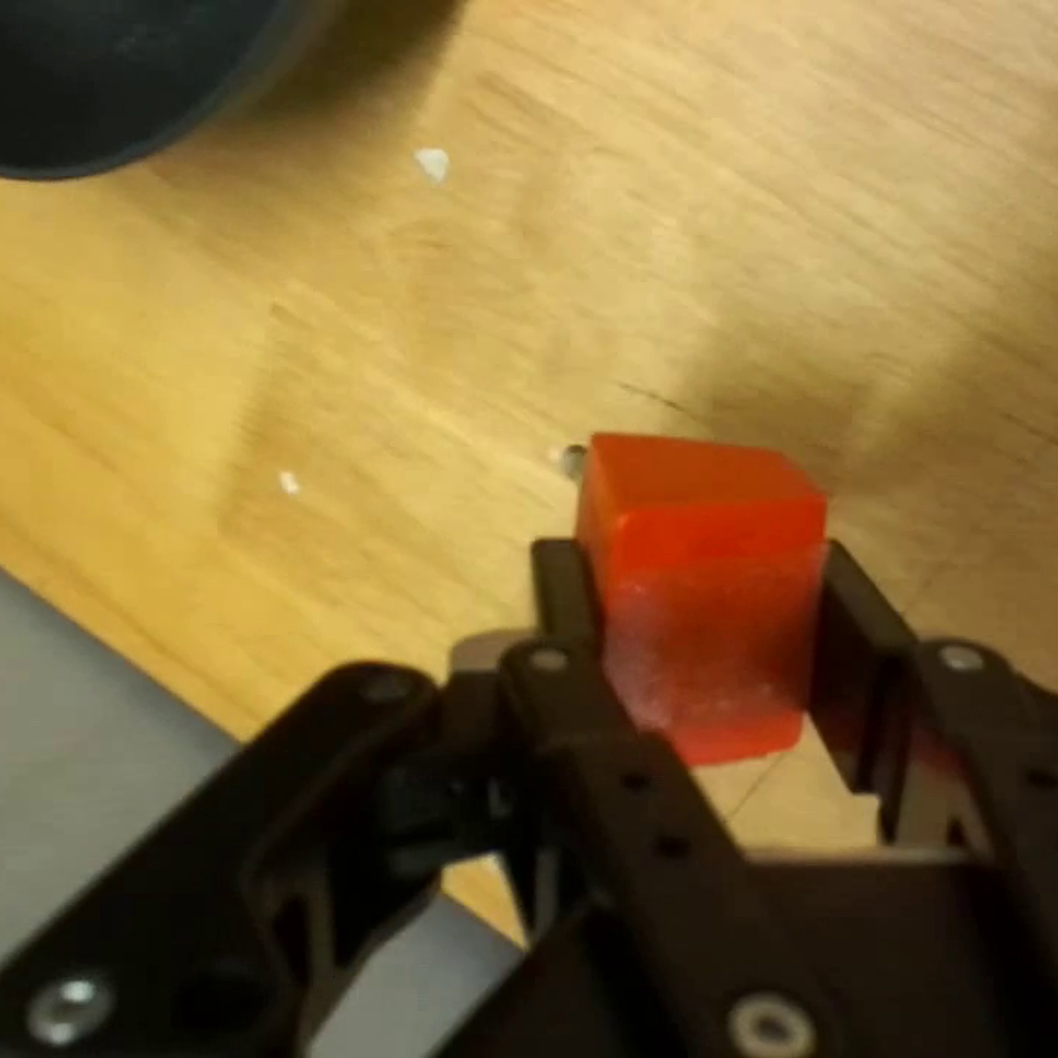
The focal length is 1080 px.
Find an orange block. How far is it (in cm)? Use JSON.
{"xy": [701, 506], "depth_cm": 14.8}
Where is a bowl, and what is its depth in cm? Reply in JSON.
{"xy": [65, 87], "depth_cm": 23.6}
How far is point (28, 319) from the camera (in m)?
0.308
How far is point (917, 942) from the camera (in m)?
0.086
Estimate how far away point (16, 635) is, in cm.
34.2
